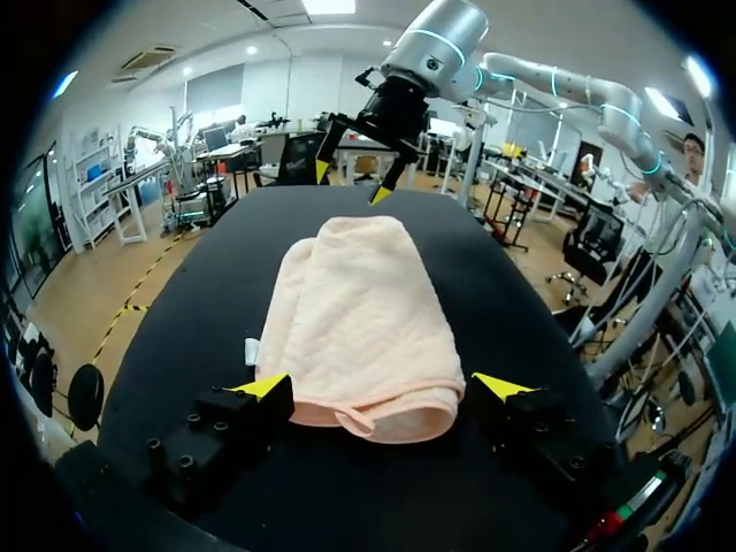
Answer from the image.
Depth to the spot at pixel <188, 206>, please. about 5.4 feet
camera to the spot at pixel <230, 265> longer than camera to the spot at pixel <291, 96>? no
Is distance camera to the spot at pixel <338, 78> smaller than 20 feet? yes
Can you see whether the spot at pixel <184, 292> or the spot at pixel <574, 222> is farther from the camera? the spot at pixel <574, 222>
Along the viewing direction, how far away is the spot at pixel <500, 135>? about 11.2 feet
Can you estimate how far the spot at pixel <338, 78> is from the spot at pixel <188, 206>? about 9.3 feet
